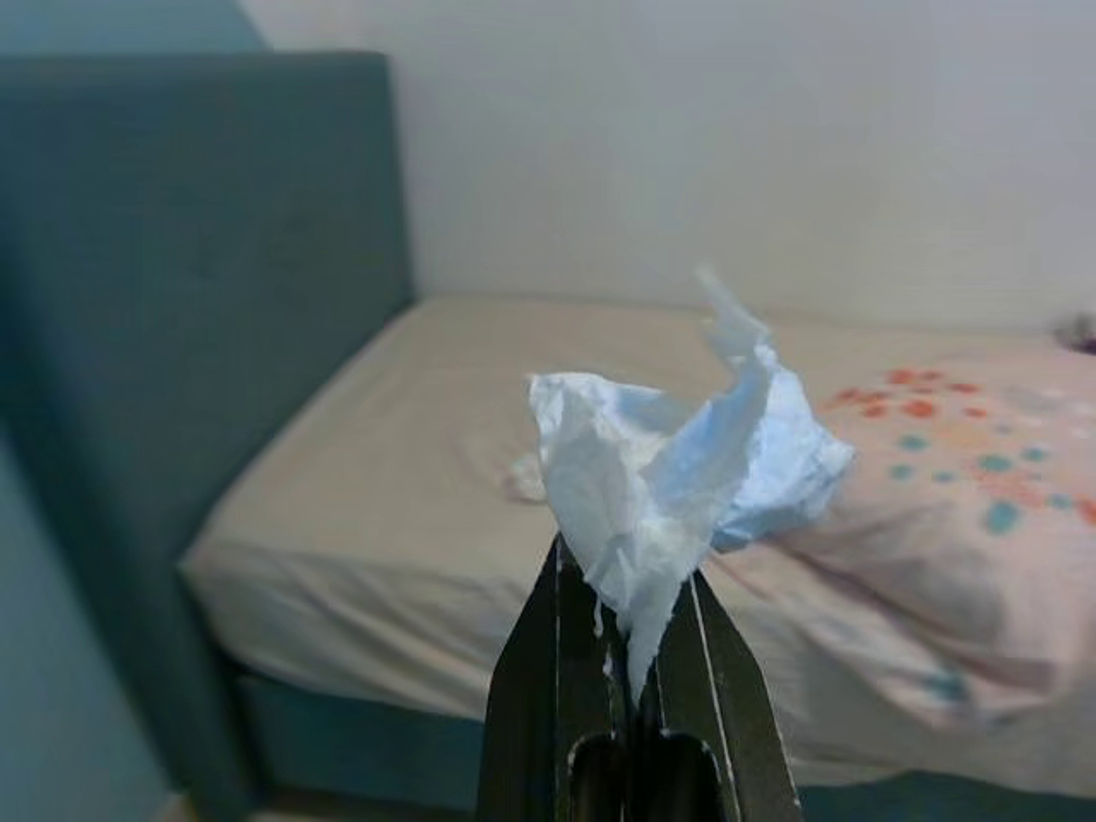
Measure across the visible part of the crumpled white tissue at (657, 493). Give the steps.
Physical size: about 3.5 cm
Edge pixels: (569, 547), (807, 403)
Apparent size = sqrt((807 - 569)^2 + (547 - 403)^2) = 278 px
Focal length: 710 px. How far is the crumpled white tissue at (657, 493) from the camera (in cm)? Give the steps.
Depth = focal length * physical size / apparent size = 710 * 3.5 / 278 = 8.9 cm
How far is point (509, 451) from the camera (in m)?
0.899
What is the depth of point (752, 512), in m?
0.086
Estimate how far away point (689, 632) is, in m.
0.075
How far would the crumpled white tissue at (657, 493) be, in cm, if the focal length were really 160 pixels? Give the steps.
Depth = focal length * physical size / apparent size = 160 * 3.5 / 278 = 2.0 cm
